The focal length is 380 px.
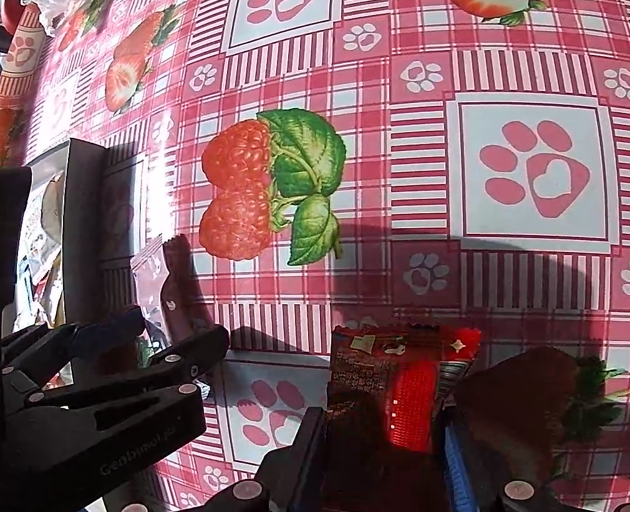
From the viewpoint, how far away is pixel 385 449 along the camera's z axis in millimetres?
98

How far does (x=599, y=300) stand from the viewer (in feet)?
0.419

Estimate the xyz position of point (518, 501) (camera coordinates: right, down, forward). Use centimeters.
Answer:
(4.0, 4.9, 5.8)

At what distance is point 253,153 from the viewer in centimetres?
19.5

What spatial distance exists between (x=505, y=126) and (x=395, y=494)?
14.9 centimetres

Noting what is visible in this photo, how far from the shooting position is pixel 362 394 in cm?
10.6

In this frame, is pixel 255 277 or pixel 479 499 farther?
pixel 255 277

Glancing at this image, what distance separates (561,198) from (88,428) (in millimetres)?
194

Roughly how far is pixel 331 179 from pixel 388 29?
0.085 metres

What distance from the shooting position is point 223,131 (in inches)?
8.02

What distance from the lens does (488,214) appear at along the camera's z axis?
5.83 inches

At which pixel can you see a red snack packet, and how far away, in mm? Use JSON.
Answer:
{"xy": [402, 391], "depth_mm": 101}

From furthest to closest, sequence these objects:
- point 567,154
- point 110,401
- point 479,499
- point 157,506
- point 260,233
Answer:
1. point 157,506
2. point 260,233
3. point 567,154
4. point 110,401
5. point 479,499

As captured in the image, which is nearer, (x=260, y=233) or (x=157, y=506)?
(x=260, y=233)

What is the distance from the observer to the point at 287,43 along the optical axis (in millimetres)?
190

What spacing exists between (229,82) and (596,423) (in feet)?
0.848

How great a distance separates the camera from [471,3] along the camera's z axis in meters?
0.152

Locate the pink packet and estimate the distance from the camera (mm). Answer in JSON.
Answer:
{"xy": [155, 265], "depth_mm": 206}

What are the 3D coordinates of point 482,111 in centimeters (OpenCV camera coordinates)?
(7.0, -6.6, 15.0)
